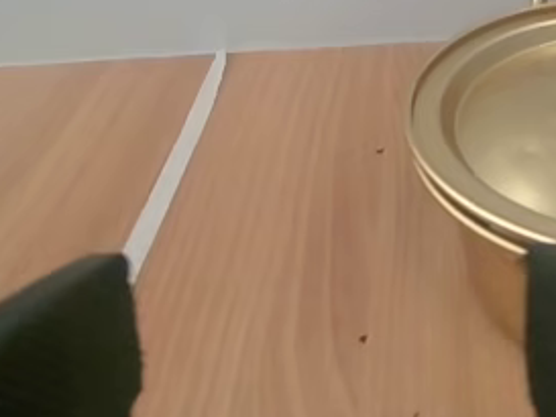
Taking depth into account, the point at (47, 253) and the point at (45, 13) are 8.0 inches apart.
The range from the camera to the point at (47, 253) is 14.8 inches.
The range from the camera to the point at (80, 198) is 16.0 inches.
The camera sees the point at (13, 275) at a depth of 14.5 inches.
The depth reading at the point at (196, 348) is 12.3 inches.
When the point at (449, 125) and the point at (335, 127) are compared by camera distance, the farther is the point at (335, 127).
